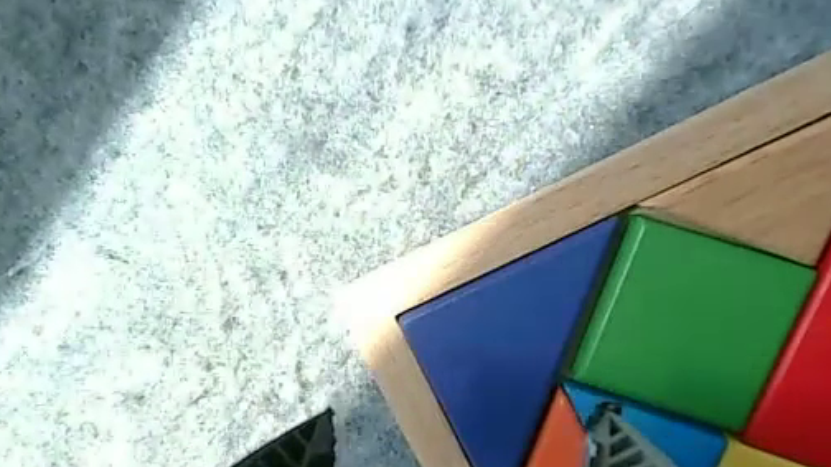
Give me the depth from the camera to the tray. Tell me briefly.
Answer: The tray sits about 148 mm away.
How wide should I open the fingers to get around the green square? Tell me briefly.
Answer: Around 35 mm across.
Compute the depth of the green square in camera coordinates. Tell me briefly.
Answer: About 145 mm.
